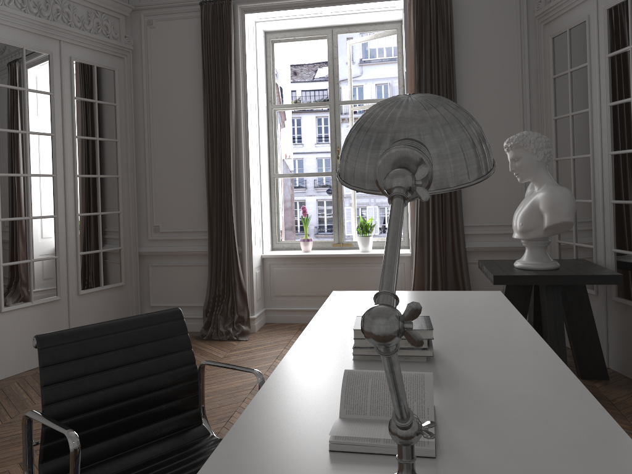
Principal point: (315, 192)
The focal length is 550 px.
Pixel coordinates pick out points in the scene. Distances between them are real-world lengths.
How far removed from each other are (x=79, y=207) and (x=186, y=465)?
3.57 m

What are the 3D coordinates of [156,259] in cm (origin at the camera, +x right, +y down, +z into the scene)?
(-156, 65, 532)

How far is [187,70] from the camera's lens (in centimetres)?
525

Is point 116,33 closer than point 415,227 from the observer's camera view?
No

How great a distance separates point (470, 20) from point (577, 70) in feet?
3.61

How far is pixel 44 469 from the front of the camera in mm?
1498

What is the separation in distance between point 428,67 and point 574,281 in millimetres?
2251

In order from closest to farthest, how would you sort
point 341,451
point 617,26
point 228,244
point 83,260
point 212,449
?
point 341,451 < point 212,449 < point 617,26 < point 83,260 < point 228,244

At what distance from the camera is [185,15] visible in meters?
5.25

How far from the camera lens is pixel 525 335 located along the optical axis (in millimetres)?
2024

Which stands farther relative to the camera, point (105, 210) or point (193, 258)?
point (193, 258)

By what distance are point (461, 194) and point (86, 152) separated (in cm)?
330

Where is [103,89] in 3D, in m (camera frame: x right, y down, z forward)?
(-1.93, -0.94, 4.95)

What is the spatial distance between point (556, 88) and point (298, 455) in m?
4.05

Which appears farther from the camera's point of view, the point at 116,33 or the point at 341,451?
the point at 116,33

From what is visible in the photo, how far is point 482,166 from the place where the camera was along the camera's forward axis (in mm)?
716

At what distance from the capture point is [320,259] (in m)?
5.40

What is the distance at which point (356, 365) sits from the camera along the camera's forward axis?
1738mm

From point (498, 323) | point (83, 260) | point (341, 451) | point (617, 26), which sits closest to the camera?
point (341, 451)

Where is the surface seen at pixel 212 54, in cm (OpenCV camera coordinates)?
(-97, -129, 510)

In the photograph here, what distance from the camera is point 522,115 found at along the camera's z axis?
4727mm

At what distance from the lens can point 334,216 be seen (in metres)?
5.69

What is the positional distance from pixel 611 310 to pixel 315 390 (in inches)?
120
